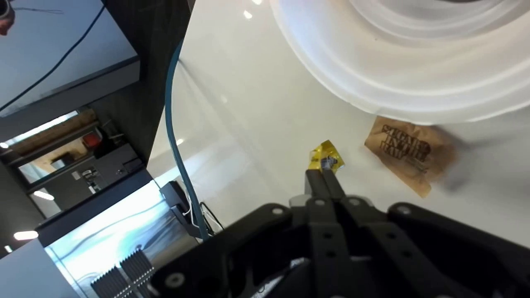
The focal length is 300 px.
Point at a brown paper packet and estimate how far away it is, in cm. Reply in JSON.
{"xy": [413, 149], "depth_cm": 21.3}
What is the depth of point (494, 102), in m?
0.11
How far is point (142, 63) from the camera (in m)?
2.40
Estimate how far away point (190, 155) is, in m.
0.68
